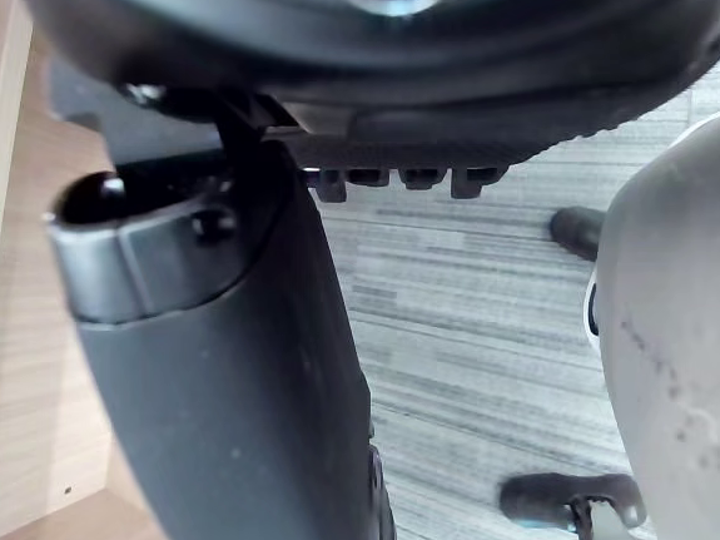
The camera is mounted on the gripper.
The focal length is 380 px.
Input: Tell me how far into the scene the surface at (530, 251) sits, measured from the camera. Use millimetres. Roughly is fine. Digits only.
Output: 557
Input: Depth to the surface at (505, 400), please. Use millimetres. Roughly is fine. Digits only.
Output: 566
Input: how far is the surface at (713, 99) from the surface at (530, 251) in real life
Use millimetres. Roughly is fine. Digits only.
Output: 295
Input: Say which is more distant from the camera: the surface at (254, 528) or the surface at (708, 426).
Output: surface at (708, 426)
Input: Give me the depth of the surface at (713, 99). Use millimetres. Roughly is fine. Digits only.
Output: 474
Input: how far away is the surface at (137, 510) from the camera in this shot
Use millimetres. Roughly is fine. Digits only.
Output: 683
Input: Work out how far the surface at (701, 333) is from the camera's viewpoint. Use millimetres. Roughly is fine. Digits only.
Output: 138
